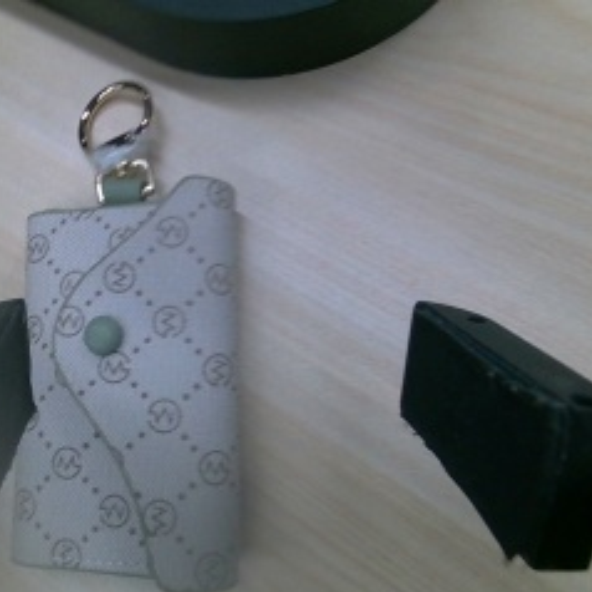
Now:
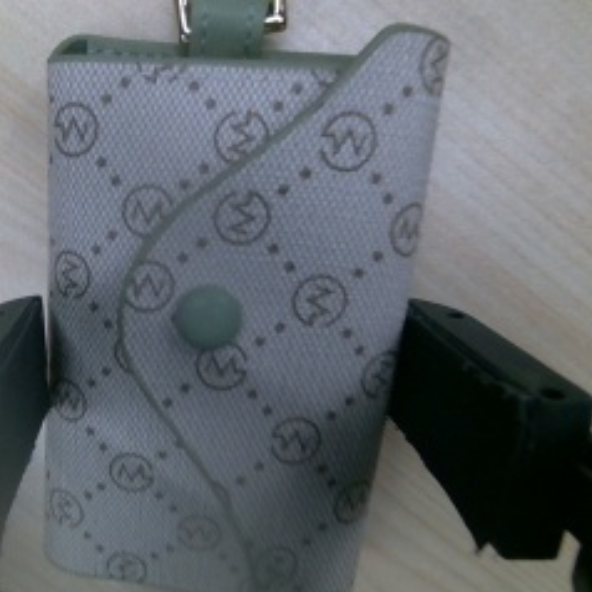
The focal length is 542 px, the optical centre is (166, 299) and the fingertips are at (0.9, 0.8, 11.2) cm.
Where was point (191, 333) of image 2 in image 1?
[94, 347]
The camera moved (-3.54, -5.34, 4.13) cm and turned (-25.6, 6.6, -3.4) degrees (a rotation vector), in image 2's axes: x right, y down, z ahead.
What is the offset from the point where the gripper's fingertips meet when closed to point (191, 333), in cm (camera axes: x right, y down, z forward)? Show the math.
Match in image 1: (94, 347)
Lens distortion: small
Without the rotation = (94, 347) rotated by (25.6, -6.6, 3.4) degrees = (26, 87)
Parallax in y = 87 - 333 = -246 px
Pixels from centre = 87 - 299 = -212 px
Depth = (focal length * move down - pixels from centre * move ahead) / parallax = (542 * (-5.34) - (-212) * 4.13) / (-246) = (-2894.28 - (-875.56)) / (-246) = -2018.72 / (-246) = 8.2 cm
Right of the camera = (x - centre x) * depth / focal length = (191 - 166) * 8.2 / 542 = 0.4 cm
Down from the camera = (y - centre y) * depth / focal length = (333 - 299) * 8.2 / 542 = 0.5 cm
From the fingertips = (right, down, depth) - fingertips = (0.4, 0.5, 8.2) - (0.9, 0.8, 11.2) = (-0.5, -0.3, -3.0) cm
Would closing now pinch that exact spot? maybe
